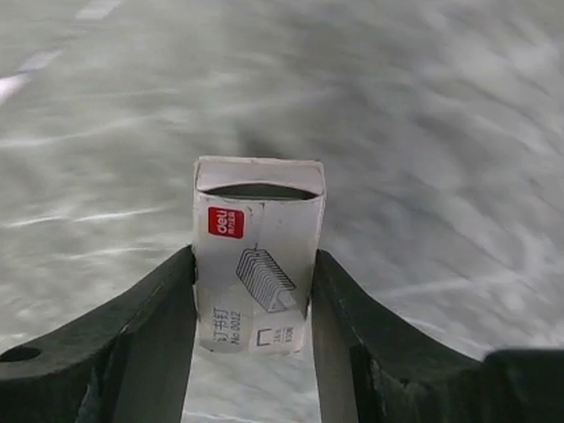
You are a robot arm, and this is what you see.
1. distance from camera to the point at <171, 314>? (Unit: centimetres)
10.9
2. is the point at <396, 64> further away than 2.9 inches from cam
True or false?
True.
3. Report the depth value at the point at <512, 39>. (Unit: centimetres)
13.0
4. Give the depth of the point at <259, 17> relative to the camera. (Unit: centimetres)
12.9
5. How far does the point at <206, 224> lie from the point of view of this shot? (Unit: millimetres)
129
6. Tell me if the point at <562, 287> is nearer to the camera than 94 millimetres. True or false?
False.
